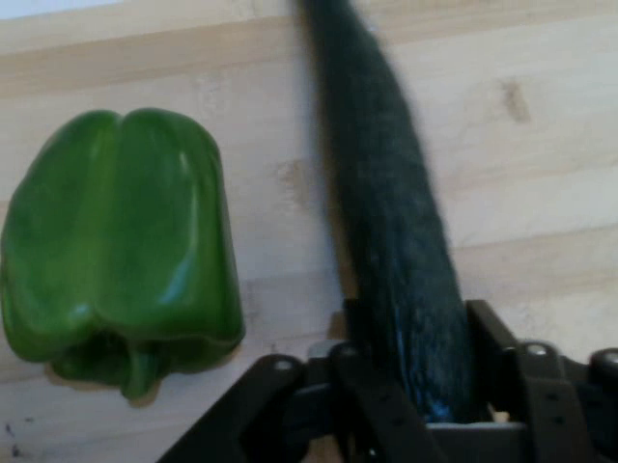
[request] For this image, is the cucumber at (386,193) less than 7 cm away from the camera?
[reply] No
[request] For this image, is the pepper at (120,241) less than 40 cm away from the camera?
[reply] Yes
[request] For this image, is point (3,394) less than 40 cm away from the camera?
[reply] Yes
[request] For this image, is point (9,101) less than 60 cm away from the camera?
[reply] Yes
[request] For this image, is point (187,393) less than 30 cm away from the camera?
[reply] Yes
